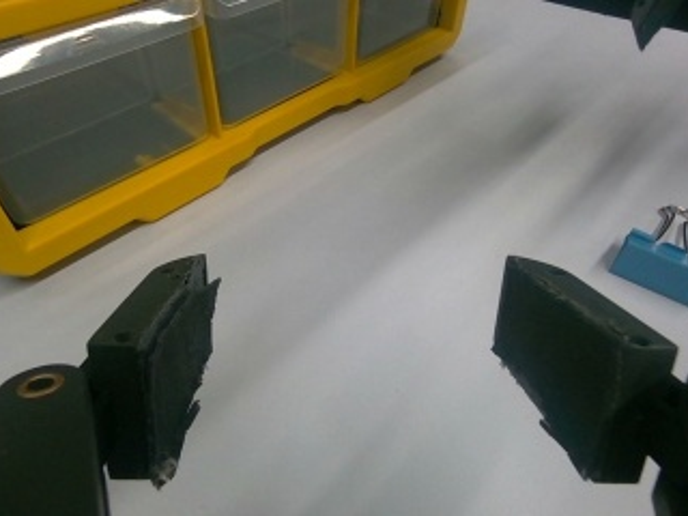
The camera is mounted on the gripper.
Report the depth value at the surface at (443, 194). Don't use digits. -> twenty-nine centimetres
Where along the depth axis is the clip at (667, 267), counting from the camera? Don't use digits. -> twenty-three centimetres
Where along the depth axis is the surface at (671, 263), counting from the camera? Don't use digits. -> twenty-three centimetres
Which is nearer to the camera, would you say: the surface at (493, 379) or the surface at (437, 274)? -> the surface at (493, 379)
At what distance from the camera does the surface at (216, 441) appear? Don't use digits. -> eighteen centimetres
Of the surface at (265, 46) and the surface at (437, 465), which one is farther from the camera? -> the surface at (265, 46)
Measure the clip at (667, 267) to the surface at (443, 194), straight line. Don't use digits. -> twelve centimetres
